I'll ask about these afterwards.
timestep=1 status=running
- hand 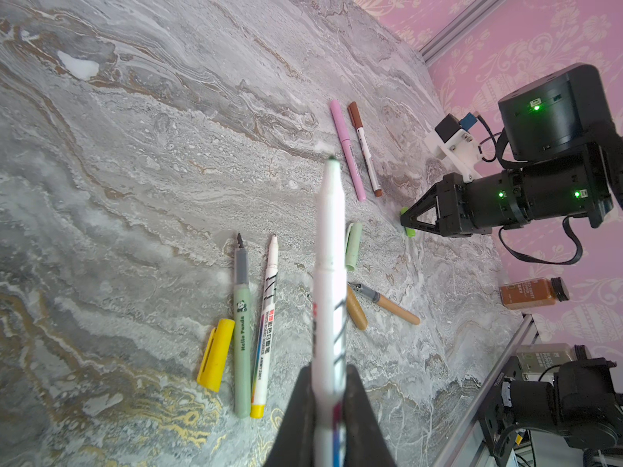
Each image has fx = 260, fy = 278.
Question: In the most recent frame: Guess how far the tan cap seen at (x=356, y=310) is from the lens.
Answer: Approx. 10.5 in

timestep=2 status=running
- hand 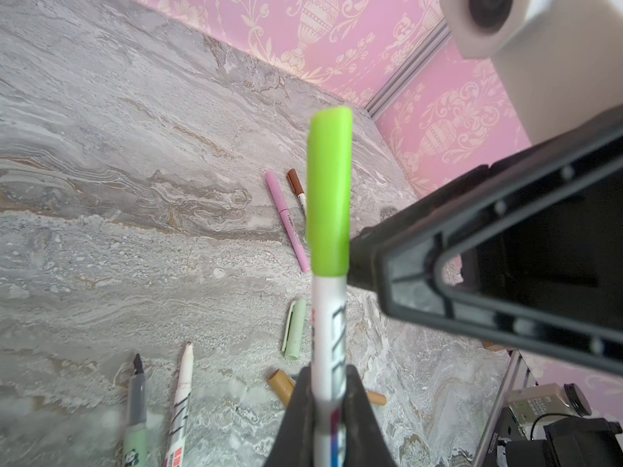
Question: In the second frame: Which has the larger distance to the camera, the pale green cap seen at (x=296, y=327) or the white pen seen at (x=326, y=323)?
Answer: The pale green cap

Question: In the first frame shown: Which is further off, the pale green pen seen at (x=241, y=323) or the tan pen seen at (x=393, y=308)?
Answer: The tan pen

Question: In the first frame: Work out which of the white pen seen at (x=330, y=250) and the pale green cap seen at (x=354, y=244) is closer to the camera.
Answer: The white pen

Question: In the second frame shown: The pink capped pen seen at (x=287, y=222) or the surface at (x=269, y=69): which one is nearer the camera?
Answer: The pink capped pen seen at (x=287, y=222)

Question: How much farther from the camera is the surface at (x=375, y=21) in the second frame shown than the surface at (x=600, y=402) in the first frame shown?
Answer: 11.2 in

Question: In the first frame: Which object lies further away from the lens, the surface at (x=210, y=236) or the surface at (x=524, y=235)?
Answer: The surface at (x=524, y=235)

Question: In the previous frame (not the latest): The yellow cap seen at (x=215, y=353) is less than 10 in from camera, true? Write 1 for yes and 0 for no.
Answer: 1

